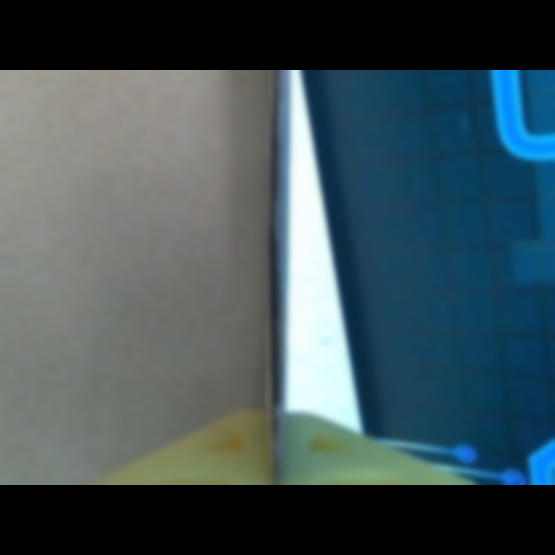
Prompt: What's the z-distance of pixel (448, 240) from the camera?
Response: approximately 48.0 centimetres

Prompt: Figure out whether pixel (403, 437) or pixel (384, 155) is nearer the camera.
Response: pixel (384, 155)

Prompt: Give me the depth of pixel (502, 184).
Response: approximately 44.2 centimetres

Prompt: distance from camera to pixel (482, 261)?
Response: approximately 47.3 centimetres

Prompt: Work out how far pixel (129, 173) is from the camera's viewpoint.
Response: approximately 16.8 centimetres

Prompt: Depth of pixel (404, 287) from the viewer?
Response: approximately 51.4 centimetres

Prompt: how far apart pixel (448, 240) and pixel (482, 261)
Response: approximately 3.0 centimetres

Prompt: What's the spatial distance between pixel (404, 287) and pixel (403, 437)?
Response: approximately 15.1 centimetres

